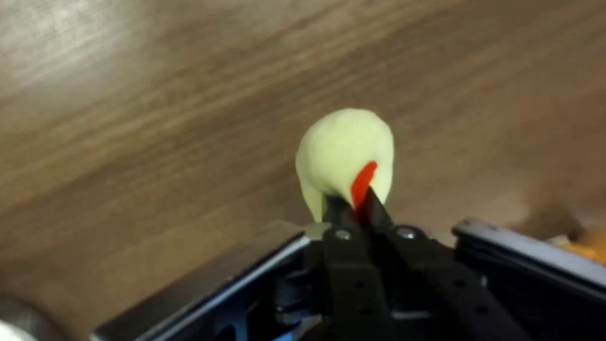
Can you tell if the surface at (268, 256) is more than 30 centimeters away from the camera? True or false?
False
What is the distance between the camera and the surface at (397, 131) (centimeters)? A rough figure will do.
About 25 centimeters from the camera.
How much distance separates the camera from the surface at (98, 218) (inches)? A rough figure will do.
About 9 inches from the camera.
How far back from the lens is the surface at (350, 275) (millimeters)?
Roughly 103 millimeters from the viewpoint.
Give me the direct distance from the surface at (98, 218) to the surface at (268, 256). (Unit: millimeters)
That's roughly 157 millimeters.
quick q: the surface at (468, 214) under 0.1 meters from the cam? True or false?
False
